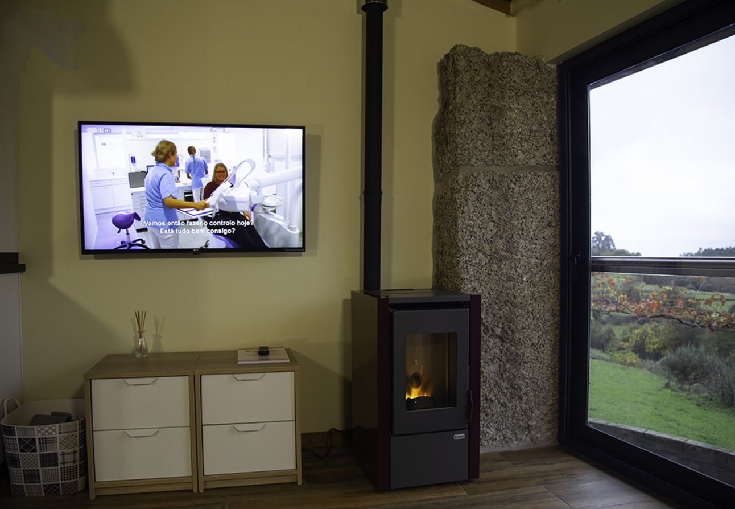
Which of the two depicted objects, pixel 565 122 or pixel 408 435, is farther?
pixel 565 122

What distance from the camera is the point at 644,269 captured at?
96.9 inches

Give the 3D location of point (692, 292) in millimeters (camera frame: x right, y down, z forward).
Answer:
(1340, 158, 2219)

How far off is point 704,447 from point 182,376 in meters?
2.22

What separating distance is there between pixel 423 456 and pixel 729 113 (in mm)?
1889

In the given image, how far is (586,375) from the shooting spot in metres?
2.82

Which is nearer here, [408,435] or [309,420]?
[408,435]

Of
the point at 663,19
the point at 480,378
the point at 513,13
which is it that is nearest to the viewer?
the point at 663,19

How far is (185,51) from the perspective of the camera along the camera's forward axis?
111 inches

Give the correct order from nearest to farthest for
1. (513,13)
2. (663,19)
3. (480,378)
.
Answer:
1. (663,19)
2. (480,378)
3. (513,13)

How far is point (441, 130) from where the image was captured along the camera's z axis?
303cm

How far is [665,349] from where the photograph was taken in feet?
7.78

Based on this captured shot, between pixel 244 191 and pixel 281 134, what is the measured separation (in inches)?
13.9

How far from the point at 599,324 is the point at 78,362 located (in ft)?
8.78

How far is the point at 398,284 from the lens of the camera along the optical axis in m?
3.09

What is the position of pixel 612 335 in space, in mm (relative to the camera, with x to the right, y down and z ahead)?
(1212, 398, 2660)

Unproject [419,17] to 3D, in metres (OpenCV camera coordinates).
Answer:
(0.30, -1.36, 3.09)

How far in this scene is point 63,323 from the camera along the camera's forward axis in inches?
108

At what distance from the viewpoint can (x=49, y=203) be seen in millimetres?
2713

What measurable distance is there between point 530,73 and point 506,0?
2.02 feet

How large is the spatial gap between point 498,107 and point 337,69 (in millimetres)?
910

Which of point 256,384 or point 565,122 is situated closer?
point 256,384

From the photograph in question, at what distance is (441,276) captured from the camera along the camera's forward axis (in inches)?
118
